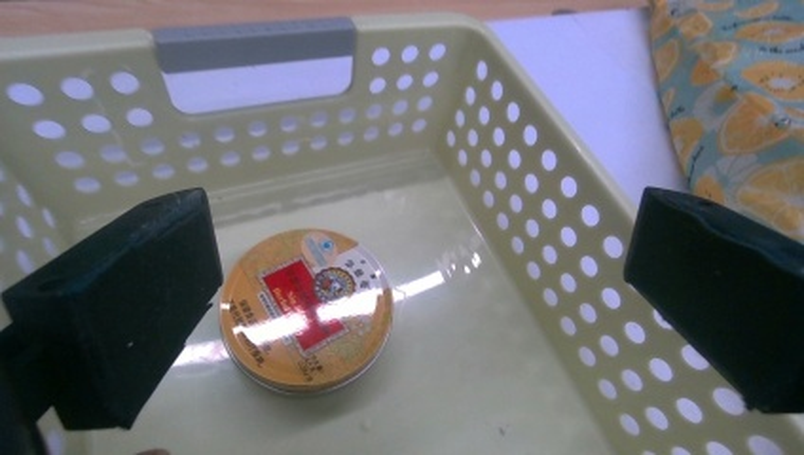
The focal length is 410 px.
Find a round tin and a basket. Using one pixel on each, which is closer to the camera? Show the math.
Round tin: pixel (306, 296), depth ~ 17.2 cm
Basket: pixel (427, 160), depth ~ 25.5 cm
Comparison: 17.2 < 25.5
Closer to the camera: round tin
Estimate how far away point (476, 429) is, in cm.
17.8
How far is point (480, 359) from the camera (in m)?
0.195
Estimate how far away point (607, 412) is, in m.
0.179
